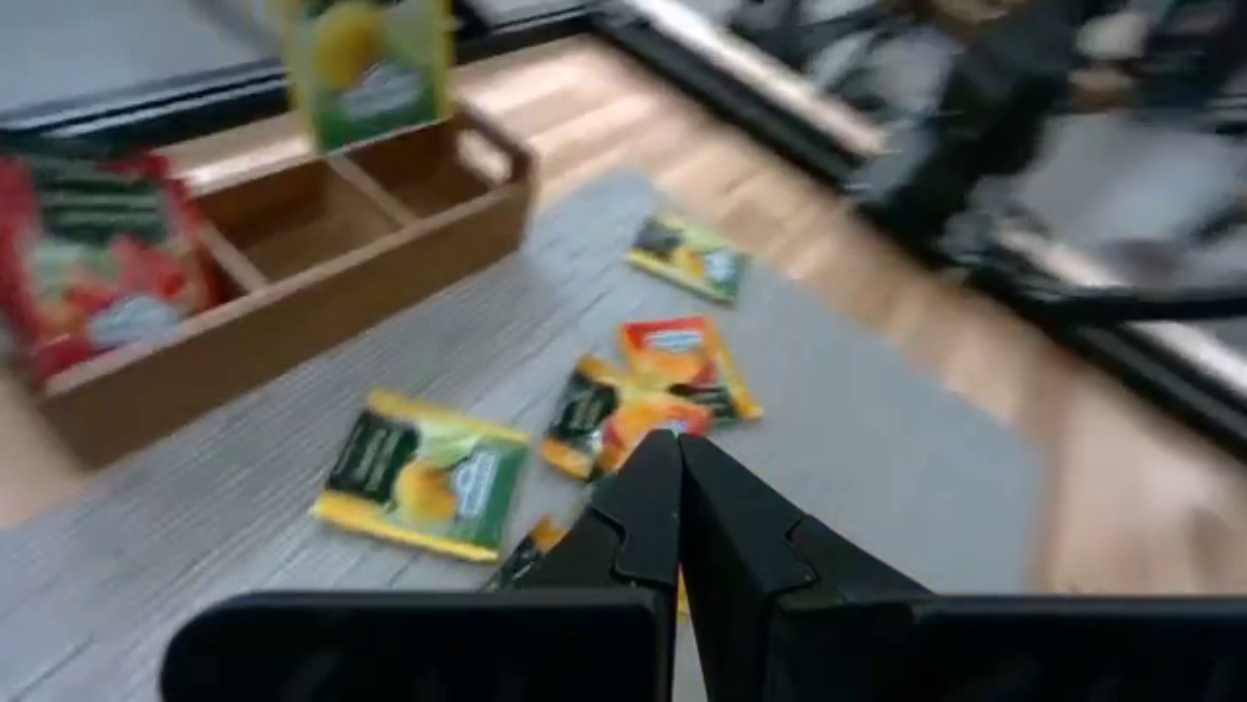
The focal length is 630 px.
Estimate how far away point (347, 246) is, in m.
0.336
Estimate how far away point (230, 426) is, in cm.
26.8
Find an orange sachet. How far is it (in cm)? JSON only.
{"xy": [671, 371], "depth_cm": 36.0}
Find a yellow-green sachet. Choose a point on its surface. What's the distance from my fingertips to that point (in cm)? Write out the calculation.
Where the fingertips would meet: at (686, 466), depth: about 11.0 cm
Yellow-green sachet: at (421, 474), depth: about 27.8 cm
Forward = object depth - fingertip depth = 27.8 - 11.0 = 16.8 cm
Right of the fingertips: about -10.1 cm
Down from the fingertips: about 3.3 cm
Straight-line distance = sqrt(forward^2 + right^2 + down^2) = sqrt(16.8^2 + (-10.1)^2 + 3.3^2) = 19.9 cm
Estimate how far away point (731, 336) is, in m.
0.400
